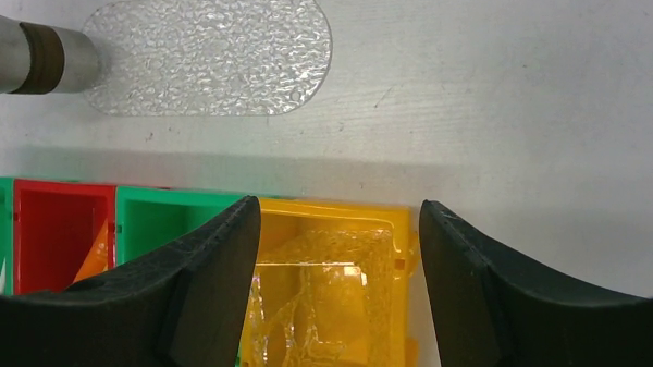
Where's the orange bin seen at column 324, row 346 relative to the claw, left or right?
left
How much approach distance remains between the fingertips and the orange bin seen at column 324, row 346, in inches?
1.2
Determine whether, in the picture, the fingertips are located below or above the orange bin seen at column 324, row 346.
above
